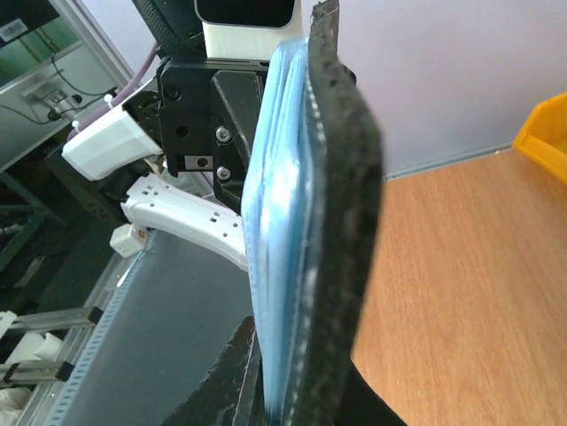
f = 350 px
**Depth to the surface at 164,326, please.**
0.618 metres or so.

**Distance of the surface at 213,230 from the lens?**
It's roughly 0.434 metres from the lens.

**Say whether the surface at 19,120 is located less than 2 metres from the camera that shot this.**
yes

